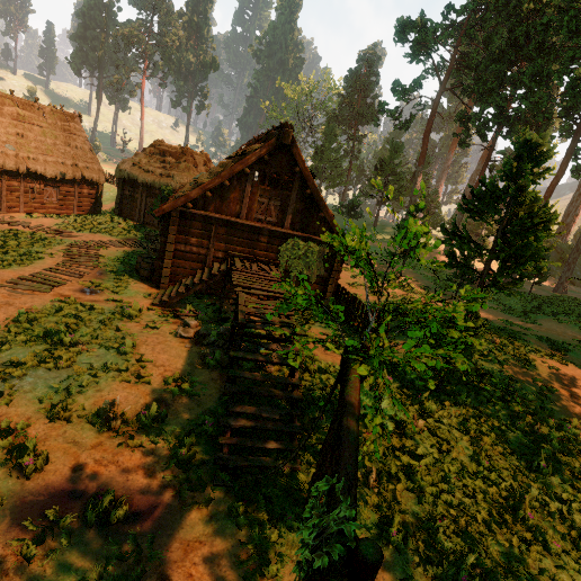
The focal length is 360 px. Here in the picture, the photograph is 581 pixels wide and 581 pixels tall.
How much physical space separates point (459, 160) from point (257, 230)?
75034 millimetres

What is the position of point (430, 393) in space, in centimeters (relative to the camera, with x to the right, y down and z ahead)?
(440, 322, 1126)

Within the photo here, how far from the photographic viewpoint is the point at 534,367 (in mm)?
14191

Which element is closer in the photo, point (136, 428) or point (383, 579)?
point (383, 579)

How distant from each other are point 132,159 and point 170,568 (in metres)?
28.8

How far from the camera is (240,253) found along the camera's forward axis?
15.5 meters

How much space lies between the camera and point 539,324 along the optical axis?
22.7 m

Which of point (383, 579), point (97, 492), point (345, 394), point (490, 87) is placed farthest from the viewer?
point (490, 87)

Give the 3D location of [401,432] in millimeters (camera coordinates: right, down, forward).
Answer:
(2753, 3527, 8914)

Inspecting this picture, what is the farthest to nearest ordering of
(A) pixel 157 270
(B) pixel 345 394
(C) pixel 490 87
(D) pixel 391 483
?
(C) pixel 490 87 > (A) pixel 157 270 > (D) pixel 391 483 > (B) pixel 345 394

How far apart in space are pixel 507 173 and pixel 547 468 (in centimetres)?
1081

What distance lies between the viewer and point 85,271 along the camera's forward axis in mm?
15781

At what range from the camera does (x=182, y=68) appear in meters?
72.2

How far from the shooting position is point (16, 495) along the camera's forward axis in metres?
5.84

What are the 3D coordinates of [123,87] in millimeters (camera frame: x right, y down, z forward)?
(-31657, -38543, 68530)

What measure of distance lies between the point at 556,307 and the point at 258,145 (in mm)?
25169

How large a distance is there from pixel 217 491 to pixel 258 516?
88 cm

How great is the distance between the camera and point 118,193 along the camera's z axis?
28563mm

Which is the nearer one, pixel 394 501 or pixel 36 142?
pixel 394 501

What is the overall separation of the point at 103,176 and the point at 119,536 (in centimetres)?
3143

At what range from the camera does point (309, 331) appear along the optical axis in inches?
548

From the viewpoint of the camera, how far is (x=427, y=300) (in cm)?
657

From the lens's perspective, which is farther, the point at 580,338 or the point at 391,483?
the point at 580,338
